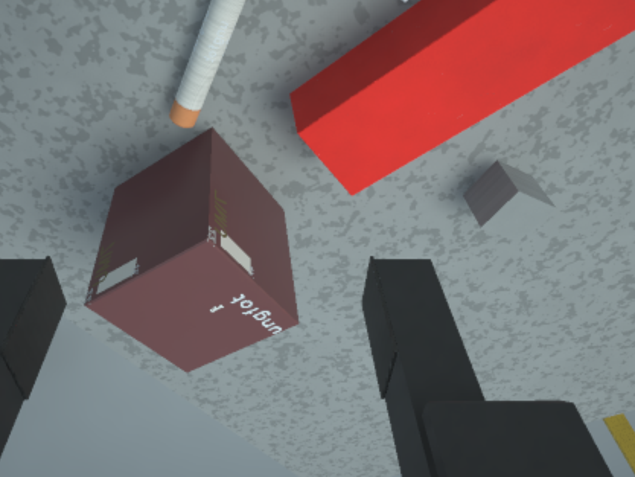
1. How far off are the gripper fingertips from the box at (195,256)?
10.6 centimeters
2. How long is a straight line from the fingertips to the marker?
15.0 centimeters
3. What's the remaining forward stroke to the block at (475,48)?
13.1 centimeters
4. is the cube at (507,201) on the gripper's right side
yes
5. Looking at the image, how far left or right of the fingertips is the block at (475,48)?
right by 9.9 centimeters
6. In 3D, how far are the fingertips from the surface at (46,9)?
18.1 centimeters
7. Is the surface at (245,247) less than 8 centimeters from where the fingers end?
no
